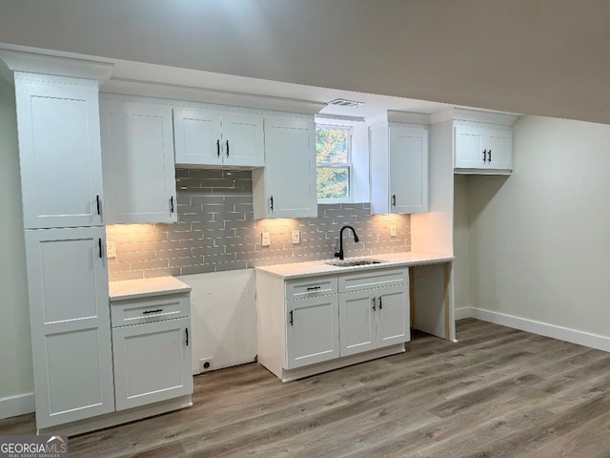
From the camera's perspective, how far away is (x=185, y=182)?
11.8ft

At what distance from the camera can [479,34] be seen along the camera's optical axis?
1080 millimetres

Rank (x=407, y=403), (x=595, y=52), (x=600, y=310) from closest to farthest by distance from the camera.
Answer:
1. (x=595, y=52)
2. (x=407, y=403)
3. (x=600, y=310)

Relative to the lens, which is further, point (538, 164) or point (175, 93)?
point (538, 164)

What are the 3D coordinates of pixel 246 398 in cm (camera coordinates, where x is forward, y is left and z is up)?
(320, 45, -130)

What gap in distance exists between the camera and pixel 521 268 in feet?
15.4

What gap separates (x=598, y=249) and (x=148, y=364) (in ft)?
13.5

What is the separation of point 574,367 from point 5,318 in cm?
455

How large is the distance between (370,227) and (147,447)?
2910mm

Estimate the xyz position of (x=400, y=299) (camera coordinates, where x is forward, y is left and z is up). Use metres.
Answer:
(4.05, -0.93, -0.68)

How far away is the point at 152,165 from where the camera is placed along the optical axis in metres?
3.17

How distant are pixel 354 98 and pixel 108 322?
8.62ft

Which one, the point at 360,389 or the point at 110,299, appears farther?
the point at 360,389

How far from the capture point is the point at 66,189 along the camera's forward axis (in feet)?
8.59

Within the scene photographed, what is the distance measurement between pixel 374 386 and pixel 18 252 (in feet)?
9.38

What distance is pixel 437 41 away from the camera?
1129 mm

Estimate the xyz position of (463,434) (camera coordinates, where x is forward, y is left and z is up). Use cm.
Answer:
(263, -100, -129)

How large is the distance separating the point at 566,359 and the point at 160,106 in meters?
4.14

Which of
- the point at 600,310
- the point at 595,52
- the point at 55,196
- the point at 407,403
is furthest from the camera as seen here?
the point at 600,310

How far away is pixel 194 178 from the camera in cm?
362

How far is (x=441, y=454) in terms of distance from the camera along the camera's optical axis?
7.96 feet

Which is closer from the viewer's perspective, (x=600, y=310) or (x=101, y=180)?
(x=101, y=180)

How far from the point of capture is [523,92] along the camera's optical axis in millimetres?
1669
